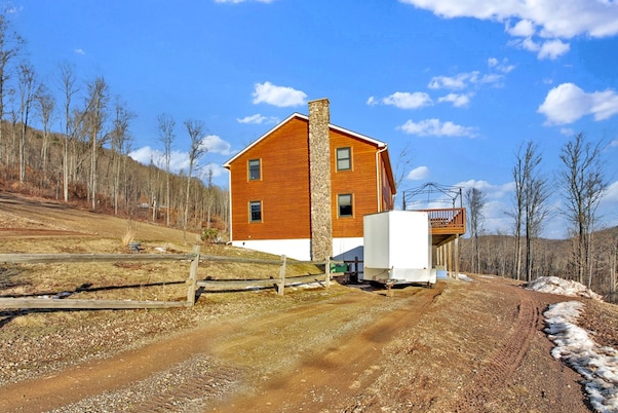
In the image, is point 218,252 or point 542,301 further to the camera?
point 218,252

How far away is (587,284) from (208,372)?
4241 centimetres

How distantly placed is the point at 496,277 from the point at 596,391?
29.7 m

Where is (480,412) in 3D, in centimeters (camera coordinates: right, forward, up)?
(199, 436, -238)

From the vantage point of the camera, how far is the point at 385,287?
1643cm

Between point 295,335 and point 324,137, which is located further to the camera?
point 324,137

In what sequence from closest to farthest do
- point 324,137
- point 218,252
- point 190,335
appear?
point 190,335, point 218,252, point 324,137

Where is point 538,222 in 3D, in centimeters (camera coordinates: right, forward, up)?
(2548, 4224, -177)

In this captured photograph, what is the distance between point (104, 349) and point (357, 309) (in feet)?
21.2

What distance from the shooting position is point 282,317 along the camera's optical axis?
8684mm

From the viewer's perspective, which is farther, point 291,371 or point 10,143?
point 10,143

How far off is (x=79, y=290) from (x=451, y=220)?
18686mm

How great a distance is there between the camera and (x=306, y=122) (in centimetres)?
2513

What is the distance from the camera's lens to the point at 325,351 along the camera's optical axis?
627 cm

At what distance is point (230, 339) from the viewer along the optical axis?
264 inches

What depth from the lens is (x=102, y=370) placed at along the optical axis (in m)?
4.92

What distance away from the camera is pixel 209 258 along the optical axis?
940 cm

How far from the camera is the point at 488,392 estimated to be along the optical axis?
4.97m

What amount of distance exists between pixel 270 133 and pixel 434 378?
73.6ft

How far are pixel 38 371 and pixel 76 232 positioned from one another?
14182 millimetres

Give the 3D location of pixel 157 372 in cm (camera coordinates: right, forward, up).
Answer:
(-203, 497, -222)

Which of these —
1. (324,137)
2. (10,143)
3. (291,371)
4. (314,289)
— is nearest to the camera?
(291,371)

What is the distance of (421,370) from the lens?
5624mm
